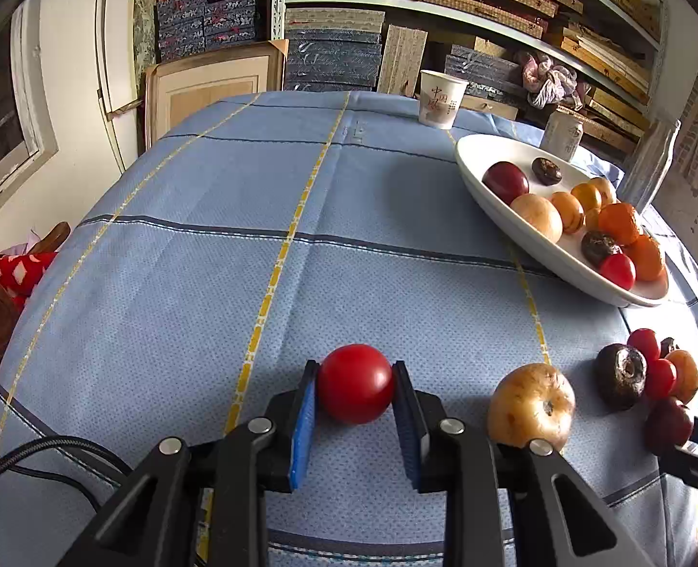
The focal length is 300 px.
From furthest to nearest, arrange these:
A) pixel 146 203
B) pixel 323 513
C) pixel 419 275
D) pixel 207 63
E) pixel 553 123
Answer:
pixel 207 63 → pixel 553 123 → pixel 146 203 → pixel 419 275 → pixel 323 513

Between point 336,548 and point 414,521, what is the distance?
0.032 meters

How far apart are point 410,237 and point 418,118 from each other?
308mm

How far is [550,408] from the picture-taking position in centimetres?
9.1

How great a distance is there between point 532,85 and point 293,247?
1339 mm

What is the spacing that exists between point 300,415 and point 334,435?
0.114ft

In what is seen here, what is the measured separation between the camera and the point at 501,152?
0.287 m

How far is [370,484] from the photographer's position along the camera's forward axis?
9.6cm

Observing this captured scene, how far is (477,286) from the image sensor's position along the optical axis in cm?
17.0

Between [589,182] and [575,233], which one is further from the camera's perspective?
[589,182]

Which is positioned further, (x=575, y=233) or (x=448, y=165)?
(x=448, y=165)

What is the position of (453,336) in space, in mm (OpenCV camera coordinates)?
(54, 27, 145)

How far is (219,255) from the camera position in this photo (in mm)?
171

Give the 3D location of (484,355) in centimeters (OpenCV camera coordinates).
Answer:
(7.0, 3.7, 13.9)

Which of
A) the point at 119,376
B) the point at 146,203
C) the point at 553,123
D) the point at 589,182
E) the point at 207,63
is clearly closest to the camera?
the point at 119,376

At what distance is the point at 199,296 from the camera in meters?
0.149

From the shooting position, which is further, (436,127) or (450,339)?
(436,127)

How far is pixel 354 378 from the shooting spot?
3.99 inches

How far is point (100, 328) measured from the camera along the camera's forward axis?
0.125m

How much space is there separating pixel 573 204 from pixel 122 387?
34.3 cm

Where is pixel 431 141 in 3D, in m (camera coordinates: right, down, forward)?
(0.103, -0.181, 0.336)

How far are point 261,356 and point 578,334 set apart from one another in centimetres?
19.1

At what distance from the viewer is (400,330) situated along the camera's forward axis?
0.478 ft
